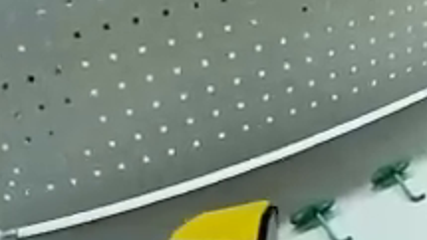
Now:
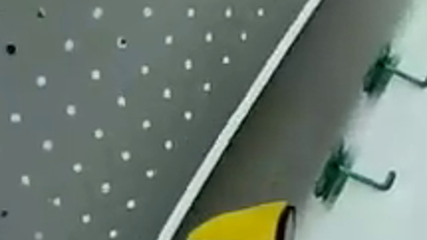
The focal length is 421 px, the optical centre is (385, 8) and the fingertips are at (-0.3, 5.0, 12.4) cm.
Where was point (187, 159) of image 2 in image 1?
[205, 161]
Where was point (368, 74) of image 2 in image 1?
[379, 171]
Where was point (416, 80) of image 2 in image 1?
[410, 194]
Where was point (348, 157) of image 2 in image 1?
[330, 213]
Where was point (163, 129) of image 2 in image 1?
[199, 133]
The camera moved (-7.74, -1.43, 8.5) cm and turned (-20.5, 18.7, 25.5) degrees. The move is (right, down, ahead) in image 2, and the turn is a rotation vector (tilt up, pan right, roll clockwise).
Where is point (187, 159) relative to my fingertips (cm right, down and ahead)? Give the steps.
Match in image 1: (205, 161)
Lens distortion: too large to triangulate
Depth by eye ≈ 26.4 cm
Right of the camera ≈ -14.2 cm
Down from the camera ≈ 10.8 cm
Offset = (right, down, depth) - fingertips = (-14.2, 10.8, 26.4) - (-0.3, 5.0, 12.4) = (-13.9, 5.8, 14.0) cm
Between the fingers? no
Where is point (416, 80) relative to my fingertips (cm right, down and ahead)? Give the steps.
Match in image 1: (410, 194)
Lens distortion: too large to triangulate
Depth by eye ≈ 30.2 cm
Right of the camera = (x - centre x) · depth / focal length = (416 - 385) · 30.2 / 421 = 2.2 cm
Down from the camera = (y - centre y) · depth / focal length = (80 - 8) · 30.2 / 421 = 5.2 cm
Offset = (right, down, depth) - fingertips = (2.2, 5.2, 30.2) - (-0.3, 5.0, 12.4) = (2.5, 0.2, 17.8) cm
Between the fingers? no
